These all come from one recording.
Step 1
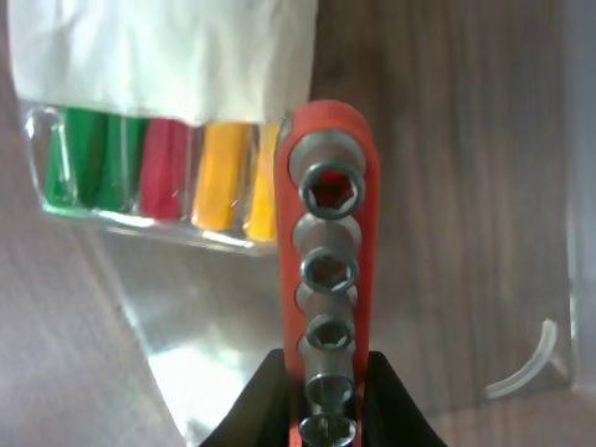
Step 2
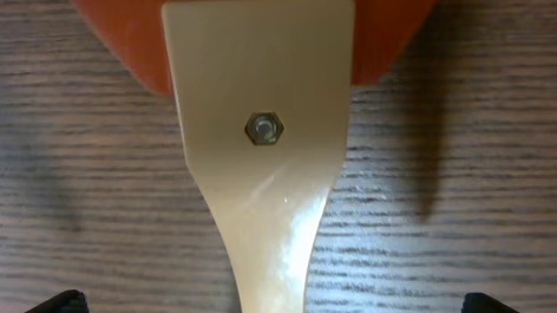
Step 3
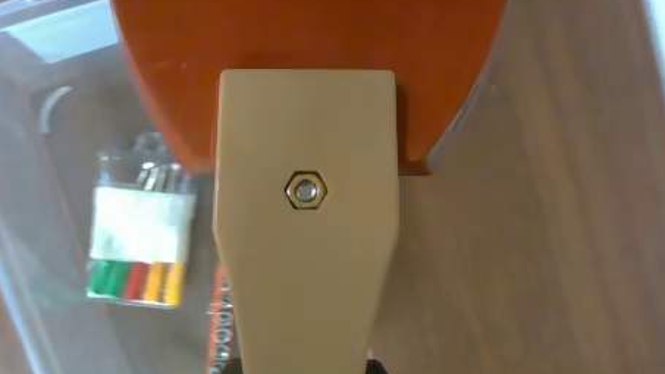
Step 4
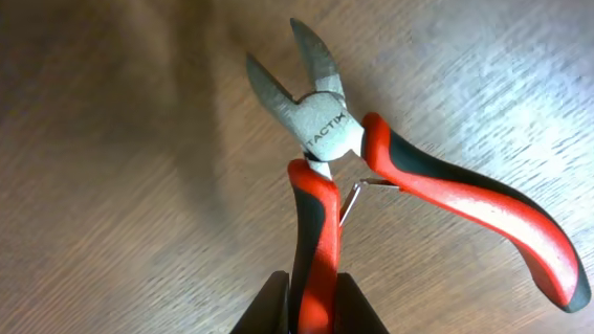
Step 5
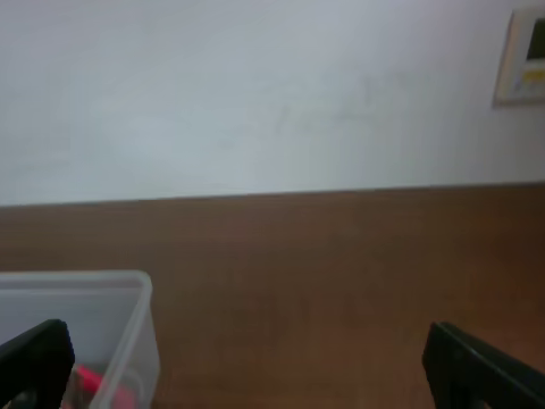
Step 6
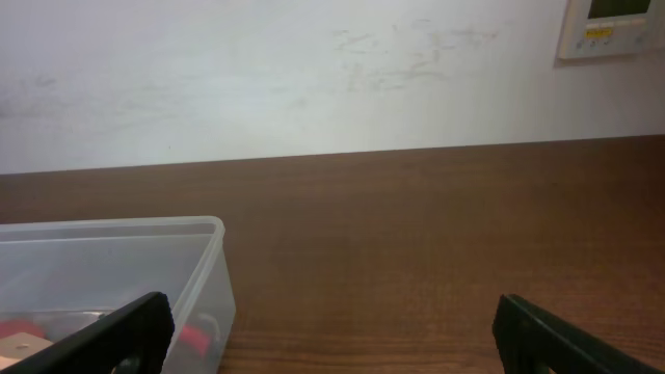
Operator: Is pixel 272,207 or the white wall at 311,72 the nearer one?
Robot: pixel 272,207
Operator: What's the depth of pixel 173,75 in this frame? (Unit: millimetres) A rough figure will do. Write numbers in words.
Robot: five hundred eighty-one millimetres
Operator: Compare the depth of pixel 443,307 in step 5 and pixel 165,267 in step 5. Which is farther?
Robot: pixel 165,267 in step 5
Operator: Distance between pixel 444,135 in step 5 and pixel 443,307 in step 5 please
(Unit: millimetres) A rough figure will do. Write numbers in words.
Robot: three hundred twenty-one millimetres
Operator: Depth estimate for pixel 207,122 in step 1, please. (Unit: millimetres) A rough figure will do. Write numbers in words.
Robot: ninety-four millimetres
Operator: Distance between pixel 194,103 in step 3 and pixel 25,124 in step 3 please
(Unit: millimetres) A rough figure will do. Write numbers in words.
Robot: three hundred twenty-three millimetres
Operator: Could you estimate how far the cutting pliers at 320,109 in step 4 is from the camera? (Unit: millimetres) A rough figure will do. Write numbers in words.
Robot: seventy-two millimetres
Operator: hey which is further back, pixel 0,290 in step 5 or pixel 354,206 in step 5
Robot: pixel 354,206 in step 5
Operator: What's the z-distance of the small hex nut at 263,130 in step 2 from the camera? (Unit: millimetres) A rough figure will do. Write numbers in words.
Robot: seventy-six millimetres
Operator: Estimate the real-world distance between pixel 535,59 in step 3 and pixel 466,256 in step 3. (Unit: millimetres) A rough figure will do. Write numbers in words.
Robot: one hundred eighty-three millimetres
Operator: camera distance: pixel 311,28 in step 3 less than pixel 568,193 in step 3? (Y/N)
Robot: Y
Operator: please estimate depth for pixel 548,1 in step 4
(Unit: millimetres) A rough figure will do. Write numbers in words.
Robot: one hundred thirteen millimetres
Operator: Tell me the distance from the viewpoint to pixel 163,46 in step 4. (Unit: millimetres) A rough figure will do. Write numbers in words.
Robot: one hundred nineteen millimetres
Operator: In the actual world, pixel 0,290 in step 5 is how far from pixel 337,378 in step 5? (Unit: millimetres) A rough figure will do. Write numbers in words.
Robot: three hundred six millimetres
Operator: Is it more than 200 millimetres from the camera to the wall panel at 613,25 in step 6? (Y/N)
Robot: Y
